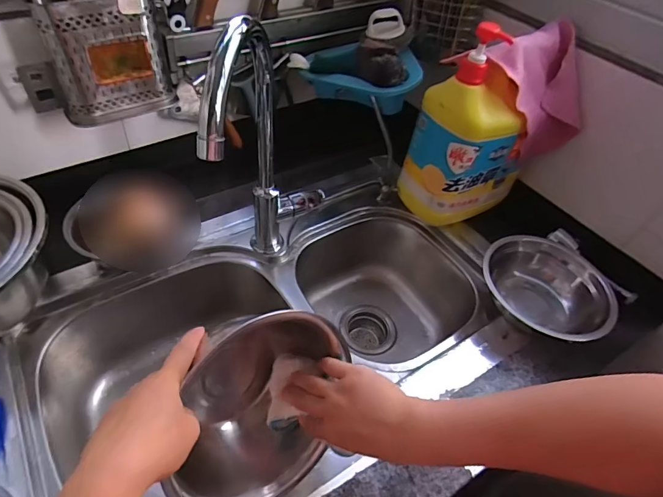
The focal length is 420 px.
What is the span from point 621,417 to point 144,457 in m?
0.314

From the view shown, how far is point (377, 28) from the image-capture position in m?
0.708

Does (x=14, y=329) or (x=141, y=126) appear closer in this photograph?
(x=14, y=329)

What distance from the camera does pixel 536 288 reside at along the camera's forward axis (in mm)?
708

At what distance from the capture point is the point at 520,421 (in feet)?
1.045

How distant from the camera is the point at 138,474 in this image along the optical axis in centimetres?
26.2

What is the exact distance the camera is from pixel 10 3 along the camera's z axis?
1.630 ft

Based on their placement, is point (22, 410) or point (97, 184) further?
point (97, 184)

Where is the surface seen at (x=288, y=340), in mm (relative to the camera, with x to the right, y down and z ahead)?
(-49, 104, 468)

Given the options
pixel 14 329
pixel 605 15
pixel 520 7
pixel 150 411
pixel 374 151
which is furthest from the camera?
pixel 374 151

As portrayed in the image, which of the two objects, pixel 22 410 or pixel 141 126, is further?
pixel 141 126

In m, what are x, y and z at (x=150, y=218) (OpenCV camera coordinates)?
(-0.288, -0.048, 0.647)

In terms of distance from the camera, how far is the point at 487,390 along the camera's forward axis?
575 millimetres

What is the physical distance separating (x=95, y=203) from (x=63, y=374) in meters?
0.258

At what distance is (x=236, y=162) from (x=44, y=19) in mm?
420

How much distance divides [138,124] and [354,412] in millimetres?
612

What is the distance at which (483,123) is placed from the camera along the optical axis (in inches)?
23.87

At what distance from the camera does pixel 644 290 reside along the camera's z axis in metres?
0.678

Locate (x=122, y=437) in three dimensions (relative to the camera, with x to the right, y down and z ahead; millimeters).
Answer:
(-141, 127, 274)

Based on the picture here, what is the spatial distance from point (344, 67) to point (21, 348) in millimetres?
645

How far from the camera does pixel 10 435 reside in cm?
45.8

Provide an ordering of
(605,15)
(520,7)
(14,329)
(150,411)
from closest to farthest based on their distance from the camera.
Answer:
(150,411)
(14,329)
(605,15)
(520,7)

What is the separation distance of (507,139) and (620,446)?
468 millimetres
